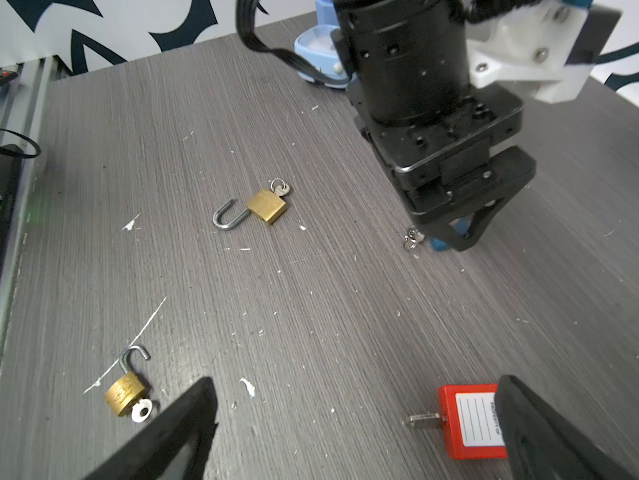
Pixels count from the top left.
I'm trying to aim at the red padlock near [469, 421] — tell me the sideways and up/down shift. (Unit: millimetres) A rough figure will do. Return JSON. Use signs: + is right and down.
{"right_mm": 73, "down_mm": 101}

How much should the hand move in the plane at right angles to the fingers to point right at the key near [422, 421]? (Unit: millimetres) A rough figure will do. Return JSON. Count right and down as positive.
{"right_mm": 45, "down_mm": 117}

How far does the arm still need to advance before the fingertips are even with the red padlock near [469, 421]? (Unit: millimetres) A rough figure will do. Return JSON.
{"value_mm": 51}

Given the gripper's current pointing direction, how far ahead of the fingertips is the key near [422, 421]? (Unit: millimetres) A rough figure will do. Return JSON.
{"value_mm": 61}

